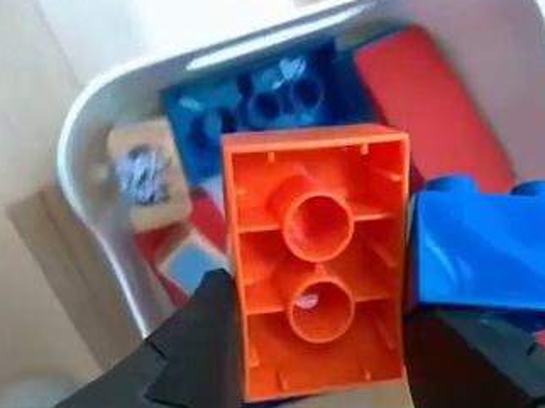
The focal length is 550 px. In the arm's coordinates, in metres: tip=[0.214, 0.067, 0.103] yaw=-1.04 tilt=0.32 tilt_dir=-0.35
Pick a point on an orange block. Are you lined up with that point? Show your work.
Orange block: pixel (315, 180)
Spot straight below the gripper: (326, 297)
Offset right in the picture ~ -0.004 m
Offset up in the picture ~ 0.024 m
Picture right, in the arm's axes = (cos(yaw), sin(yaw)) = (cos(-1.04), sin(-1.04)) = (0.506, -0.862)
Picture up, in the arm's axes = (-sin(yaw), cos(yaw)) = (0.862, 0.506)
Move = offset right * picture right + offset up * picture up = -0.004 * (0.506, -0.862) + 0.024 * (0.862, 0.506) = (0.019, 0.016) m
New position = tip + move = (0.214, 0.067) + (0.019, 0.016) = (0.233, 0.083) m
Length of the move = sqrt(0.019**2 + 0.016**2) = 0.025 m
Lined up (within 0.02 m)? 0.025 >= 0.02, so no
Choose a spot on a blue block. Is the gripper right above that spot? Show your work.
Blue block: pixel (510, 251)
Spot straight below the gripper: (326, 297)
Offset right in the picture ~ 0.024 m
Offset up in the picture ~ 0.014 m
Picture right, in the arm's axes = (cos(yaw), sin(yaw)) = (cos(-1.04), sin(-1.04)) = (0.506, -0.862)
Picture up, in the arm's axes = (-sin(yaw), cos(yaw)) = (0.862, 0.506)
Move = offset right * picture right + offset up * picture up = 0.024 * (0.506, -0.862) + 0.014 * (0.862, 0.506) = (0.024, -0.014) m
New position = tip + move = (0.214, 0.067) + (0.024, -0.014) = (0.238, 0.053) m
Length of the move = sqrt(0.024**2 + (-0.014)**2) = 0.028 m
Lined up (within 0.02 m)? 0.028 >= 0.02, so no
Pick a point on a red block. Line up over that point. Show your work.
Red block: pixel (423, 105)
Spot straight below the gripper: (326, 297)
Offset right in the picture ~ 0.056 m
Offset up in the picture ~ 0.039 m
Picture right, in the arm's axes = (cos(yaw), sin(yaw)) = (cos(-1.04), sin(-1.04)) = (0.506, -0.862)
Picture up, in the arm's axes = (-sin(yaw), cos(yaw)) = (0.862, 0.506)
Move = offset right * picture right + offset up * picture up = 0.056 * (0.506, -0.862) + 0.039 * (0.862, 0.506) = (0.062, -0.029) m
New position = tip + move = (0.214, 0.067) + (0.062, -0.029) = (0.276, 0.038) m
Length of the move = sqrt(0.062**2 + (-0.029)**2) = 0.068 m
Lined up before the move (within 0.02 m)? 0.068 >= 0.02, so no
